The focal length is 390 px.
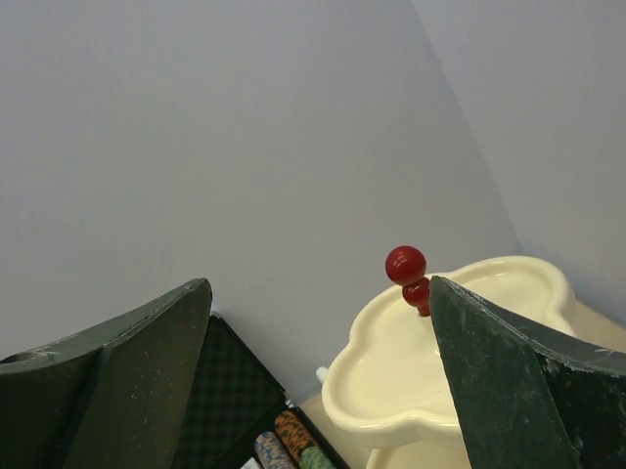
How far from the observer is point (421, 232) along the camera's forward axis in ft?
2.187

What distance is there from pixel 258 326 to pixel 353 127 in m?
0.375

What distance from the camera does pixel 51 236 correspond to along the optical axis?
585mm

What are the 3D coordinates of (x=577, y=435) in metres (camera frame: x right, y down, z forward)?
(0.043, 0.033, 0.064)

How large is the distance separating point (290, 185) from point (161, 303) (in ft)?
1.678

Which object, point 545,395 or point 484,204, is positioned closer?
point 545,395

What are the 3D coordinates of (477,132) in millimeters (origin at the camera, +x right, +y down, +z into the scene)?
(247, -170, 603)

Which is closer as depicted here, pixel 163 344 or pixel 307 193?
pixel 163 344

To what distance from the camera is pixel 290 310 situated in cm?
68.0

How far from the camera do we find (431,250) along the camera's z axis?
2.232ft

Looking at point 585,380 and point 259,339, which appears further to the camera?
point 259,339

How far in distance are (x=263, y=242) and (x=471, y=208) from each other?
14.26 inches

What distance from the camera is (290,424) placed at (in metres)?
0.602

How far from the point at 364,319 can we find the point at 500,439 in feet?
0.882

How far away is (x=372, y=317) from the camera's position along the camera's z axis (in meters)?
0.362

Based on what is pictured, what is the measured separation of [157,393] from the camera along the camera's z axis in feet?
0.339

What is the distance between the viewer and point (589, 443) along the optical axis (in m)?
0.063
